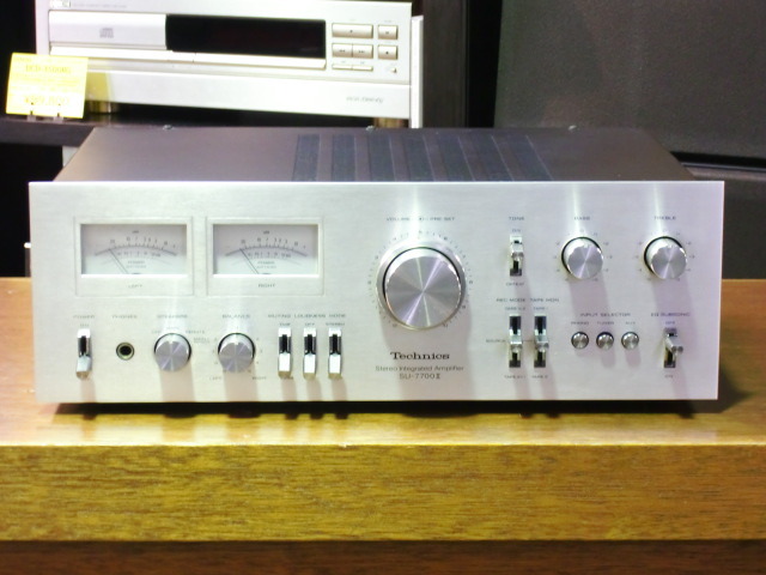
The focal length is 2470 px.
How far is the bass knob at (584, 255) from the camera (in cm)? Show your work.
Edges: (582, 237), (582, 279)
Real size ≈ 2.8 cm
Size in the image = 279 - 237 = 42 px
Depth = focal length × real size / size in the image = 2470 × 2.8 / 42 = 164.7 cm
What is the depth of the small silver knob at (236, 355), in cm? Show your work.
Edges: (236, 332), (236, 372)
Real size ≈ 2.5 cm
Size in the image = 372 - 332 = 40 px
Depth = focal length × real size / size in the image = 2470 × 2.5 / 40 = 154.4 cm
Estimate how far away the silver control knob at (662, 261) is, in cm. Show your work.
Edges: (665, 236), (665, 279)
Real size ≈ 2.7 cm
Size in the image = 279 - 236 = 43 px
Depth = focal length × real size / size in the image = 2470 × 2.7 / 43 = 155.1 cm
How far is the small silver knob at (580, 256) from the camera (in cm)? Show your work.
Edges: (582, 237), (582, 279)
Real size ≈ 2.8 cm
Size in the image = 279 - 237 = 42 px
Depth = focal length × real size / size in the image = 2470 × 2.8 / 42 = 164.7 cm
